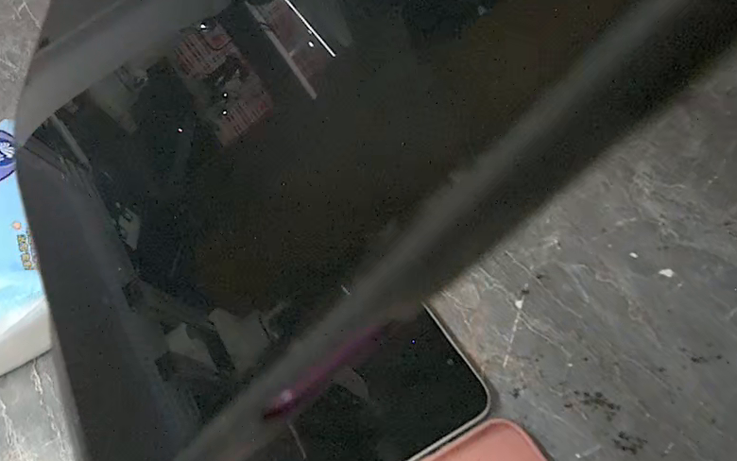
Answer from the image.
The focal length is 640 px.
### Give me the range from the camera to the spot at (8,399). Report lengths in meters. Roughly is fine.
I'd say 0.35 m.

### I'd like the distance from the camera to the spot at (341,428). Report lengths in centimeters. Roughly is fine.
About 35 cm.

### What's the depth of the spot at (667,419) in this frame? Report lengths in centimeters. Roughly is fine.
The spot at (667,419) sits about 36 cm away.

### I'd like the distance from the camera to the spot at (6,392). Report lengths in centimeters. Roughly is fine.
Maybe 35 cm.

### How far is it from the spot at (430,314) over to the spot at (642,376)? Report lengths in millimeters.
~103 mm

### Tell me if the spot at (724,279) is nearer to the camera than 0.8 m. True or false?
true

